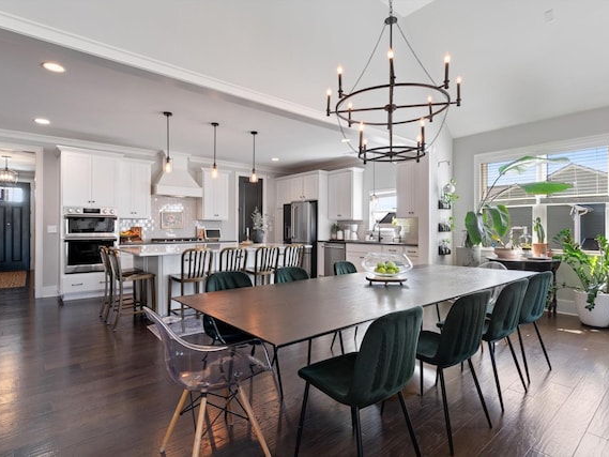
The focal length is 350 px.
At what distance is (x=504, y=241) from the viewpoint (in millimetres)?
5374

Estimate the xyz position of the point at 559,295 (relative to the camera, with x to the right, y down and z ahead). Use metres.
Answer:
(3.50, 0.93, 4.79)

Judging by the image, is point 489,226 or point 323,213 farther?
point 323,213

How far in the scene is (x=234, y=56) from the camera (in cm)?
302

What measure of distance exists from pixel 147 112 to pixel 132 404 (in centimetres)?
356

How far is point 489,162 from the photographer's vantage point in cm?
542

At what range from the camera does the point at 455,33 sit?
4.20 metres

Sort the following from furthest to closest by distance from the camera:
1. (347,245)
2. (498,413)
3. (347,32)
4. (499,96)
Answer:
(347,245), (499,96), (347,32), (498,413)

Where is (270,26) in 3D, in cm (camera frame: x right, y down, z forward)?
(-31, -181, 310)

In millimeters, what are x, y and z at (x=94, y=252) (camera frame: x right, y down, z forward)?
(-3442, 388, 5675)

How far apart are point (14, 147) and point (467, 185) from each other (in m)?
7.19

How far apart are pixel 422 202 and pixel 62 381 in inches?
189

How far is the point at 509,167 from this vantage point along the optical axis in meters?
4.77

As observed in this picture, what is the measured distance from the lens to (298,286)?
8.56ft

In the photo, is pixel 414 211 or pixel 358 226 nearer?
pixel 414 211

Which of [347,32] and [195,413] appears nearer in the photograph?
[195,413]

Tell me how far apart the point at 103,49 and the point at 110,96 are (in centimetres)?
178

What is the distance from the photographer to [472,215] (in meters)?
4.87

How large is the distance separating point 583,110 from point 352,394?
5.07 meters

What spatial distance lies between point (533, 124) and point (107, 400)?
592 cm

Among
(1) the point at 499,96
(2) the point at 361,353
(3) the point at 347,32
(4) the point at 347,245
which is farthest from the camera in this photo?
(4) the point at 347,245

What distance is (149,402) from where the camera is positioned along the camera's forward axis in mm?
2303

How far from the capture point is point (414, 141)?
513 centimetres
